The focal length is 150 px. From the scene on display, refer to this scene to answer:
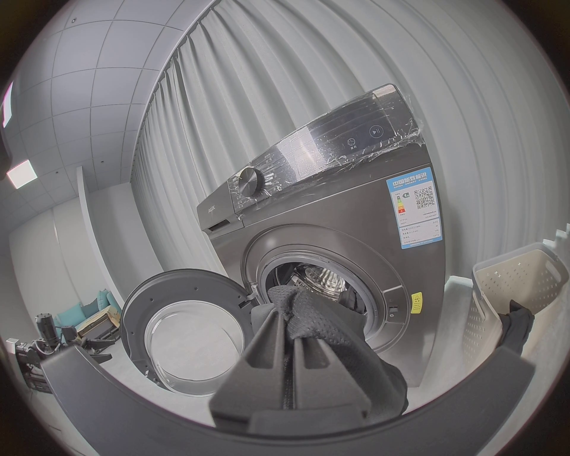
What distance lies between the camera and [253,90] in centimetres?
72.3

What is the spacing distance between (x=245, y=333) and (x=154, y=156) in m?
2.472

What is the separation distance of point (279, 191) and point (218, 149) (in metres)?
0.994

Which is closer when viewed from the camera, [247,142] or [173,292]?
[173,292]

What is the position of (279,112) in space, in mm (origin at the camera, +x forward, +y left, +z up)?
(734, 35, 639)

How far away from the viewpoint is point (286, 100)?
69.4cm

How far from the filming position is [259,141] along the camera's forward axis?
851mm

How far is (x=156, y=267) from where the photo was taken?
9.111 feet

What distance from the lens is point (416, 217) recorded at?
0.588 ft

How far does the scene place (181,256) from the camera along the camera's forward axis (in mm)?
2004

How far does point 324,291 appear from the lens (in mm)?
705

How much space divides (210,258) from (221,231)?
1313 mm

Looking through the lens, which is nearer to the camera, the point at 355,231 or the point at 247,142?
the point at 355,231

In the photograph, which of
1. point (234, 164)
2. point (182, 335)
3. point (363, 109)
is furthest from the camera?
point (234, 164)

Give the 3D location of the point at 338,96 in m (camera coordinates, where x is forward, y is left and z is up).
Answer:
(0.558, -0.245, 0.609)

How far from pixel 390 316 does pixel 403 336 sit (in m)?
0.070

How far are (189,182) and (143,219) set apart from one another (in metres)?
2.732

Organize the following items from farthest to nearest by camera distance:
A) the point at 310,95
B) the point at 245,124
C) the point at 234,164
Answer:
the point at 234,164 > the point at 245,124 > the point at 310,95

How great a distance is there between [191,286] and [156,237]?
122.92 inches

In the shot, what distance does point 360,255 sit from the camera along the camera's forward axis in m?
0.253

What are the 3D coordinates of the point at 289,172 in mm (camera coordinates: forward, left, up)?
(252, -7, 94)

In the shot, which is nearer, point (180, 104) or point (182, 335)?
point (182, 335)

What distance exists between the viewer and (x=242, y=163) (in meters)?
0.947
